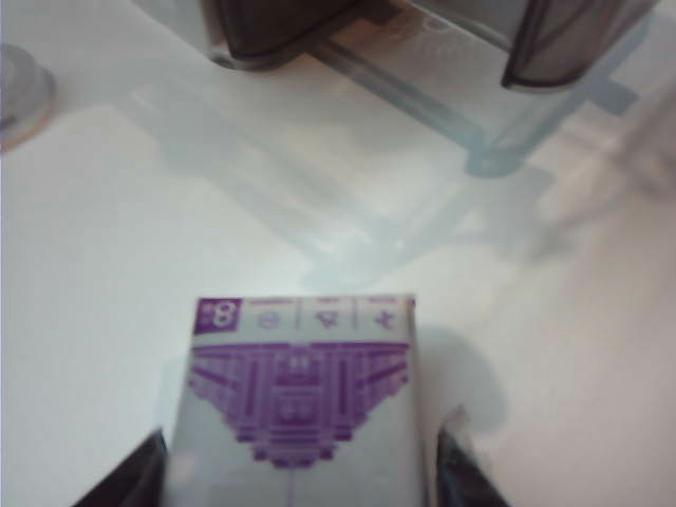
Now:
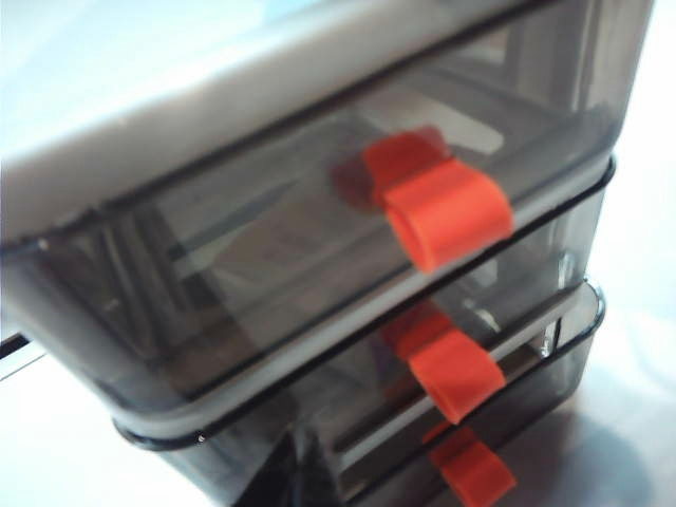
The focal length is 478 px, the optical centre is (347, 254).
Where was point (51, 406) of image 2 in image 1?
out of view
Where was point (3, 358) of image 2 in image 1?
out of view
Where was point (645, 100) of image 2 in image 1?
out of view
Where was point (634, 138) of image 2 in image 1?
out of view
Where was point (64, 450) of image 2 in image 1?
out of view
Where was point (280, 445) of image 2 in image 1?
on the gripper
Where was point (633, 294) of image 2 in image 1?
out of view
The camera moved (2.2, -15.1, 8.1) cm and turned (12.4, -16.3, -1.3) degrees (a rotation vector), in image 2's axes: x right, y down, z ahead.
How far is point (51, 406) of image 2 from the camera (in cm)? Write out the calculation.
Match in image 1: out of view, so can't triangulate
Estimated depth ≈ 23.1 cm
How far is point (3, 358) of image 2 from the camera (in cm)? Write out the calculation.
Match in image 1: out of view, so can't triangulate
Estimated depth ≈ 26.0 cm
